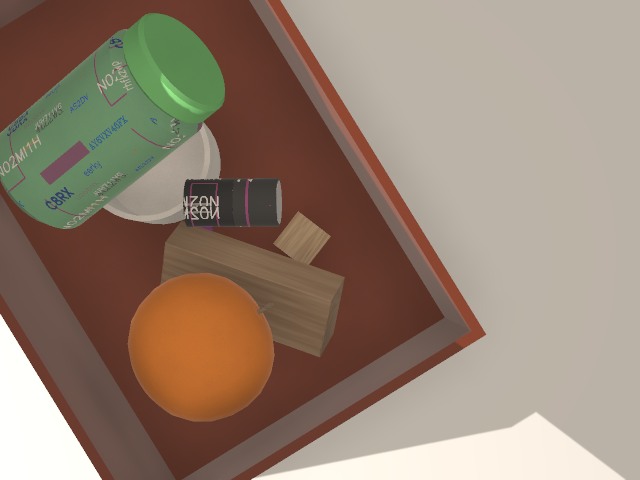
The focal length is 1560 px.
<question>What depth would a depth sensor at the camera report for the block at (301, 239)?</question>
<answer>918 mm</answer>
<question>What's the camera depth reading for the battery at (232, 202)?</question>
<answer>825 mm</answer>
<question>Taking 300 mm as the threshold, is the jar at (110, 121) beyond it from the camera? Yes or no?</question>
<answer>yes</answer>
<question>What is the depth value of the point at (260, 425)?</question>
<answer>941 mm</answer>
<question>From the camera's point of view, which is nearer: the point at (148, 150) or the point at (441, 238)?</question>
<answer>the point at (148, 150)</answer>
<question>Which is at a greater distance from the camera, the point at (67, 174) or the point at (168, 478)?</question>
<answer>the point at (168, 478)</answer>
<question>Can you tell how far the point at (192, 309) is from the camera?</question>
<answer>835 mm</answer>
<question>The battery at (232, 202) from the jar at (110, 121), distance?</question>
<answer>92 mm</answer>
